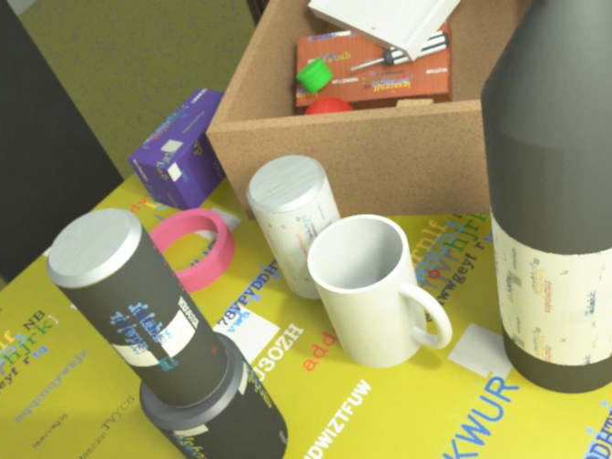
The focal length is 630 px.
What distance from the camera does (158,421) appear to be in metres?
0.397

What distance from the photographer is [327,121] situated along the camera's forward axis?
21.36 inches

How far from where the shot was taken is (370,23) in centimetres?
70.7

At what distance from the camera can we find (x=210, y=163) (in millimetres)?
700

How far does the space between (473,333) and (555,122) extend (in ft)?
0.830

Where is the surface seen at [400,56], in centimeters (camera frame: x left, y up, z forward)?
(-9.9, 18.3, 66.3)

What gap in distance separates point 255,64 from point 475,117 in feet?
0.845

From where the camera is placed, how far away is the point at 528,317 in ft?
1.322

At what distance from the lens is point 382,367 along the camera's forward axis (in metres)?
0.503

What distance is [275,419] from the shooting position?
0.458 m

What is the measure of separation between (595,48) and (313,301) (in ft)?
1.146

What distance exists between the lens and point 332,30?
88.0 centimetres

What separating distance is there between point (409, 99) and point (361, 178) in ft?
0.517

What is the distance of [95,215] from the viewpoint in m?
0.333

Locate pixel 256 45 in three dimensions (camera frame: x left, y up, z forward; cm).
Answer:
(5.3, 19.7, 66.9)

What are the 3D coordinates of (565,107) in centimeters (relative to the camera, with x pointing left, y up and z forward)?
(-11.6, 5.5, 28.3)
